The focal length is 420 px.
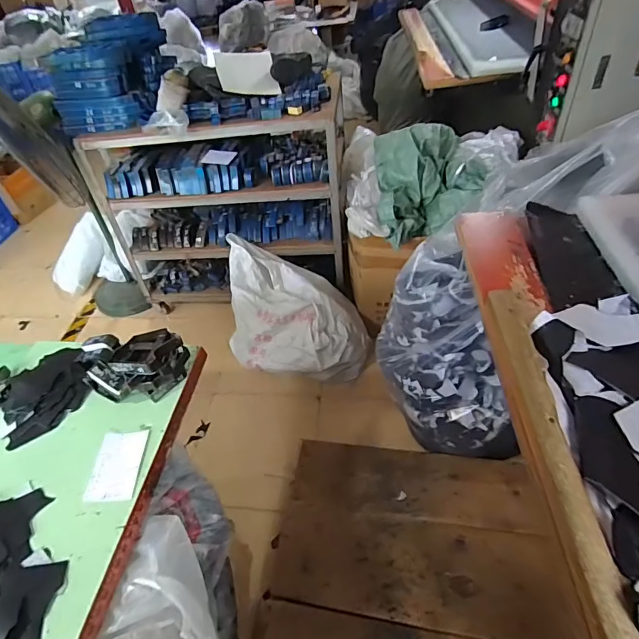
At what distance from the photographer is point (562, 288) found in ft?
2.538

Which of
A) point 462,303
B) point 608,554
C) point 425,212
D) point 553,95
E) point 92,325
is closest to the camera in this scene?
point 608,554

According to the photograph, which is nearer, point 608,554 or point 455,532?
point 608,554

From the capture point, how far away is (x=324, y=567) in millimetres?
1311

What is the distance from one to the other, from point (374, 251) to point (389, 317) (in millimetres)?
384

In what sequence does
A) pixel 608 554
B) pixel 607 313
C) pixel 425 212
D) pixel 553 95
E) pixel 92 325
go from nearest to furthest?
pixel 608 554
pixel 607 313
pixel 553 95
pixel 425 212
pixel 92 325

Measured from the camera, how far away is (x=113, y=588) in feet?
2.474

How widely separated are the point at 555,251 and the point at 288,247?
137.7cm

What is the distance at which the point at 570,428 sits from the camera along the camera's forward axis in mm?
568

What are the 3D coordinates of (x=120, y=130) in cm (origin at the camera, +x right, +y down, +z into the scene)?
(-81.1, -77.2, 165.5)

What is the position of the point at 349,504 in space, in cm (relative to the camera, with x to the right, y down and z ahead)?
(9.6, 62.1, 146.5)

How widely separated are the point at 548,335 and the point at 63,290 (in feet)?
8.860

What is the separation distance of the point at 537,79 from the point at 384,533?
1545mm

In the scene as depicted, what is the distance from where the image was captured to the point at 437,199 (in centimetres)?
161.0

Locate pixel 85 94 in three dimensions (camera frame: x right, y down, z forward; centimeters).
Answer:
(-92.4, -89.2, 159.1)

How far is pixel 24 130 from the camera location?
1.694 meters

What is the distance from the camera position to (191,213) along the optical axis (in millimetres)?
2269

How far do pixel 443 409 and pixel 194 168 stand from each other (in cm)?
135.7

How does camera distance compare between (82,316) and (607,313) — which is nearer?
(607,313)

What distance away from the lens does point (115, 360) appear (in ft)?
3.225

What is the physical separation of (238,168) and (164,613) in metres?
1.553

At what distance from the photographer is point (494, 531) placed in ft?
4.231

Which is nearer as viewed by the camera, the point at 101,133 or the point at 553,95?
the point at 553,95
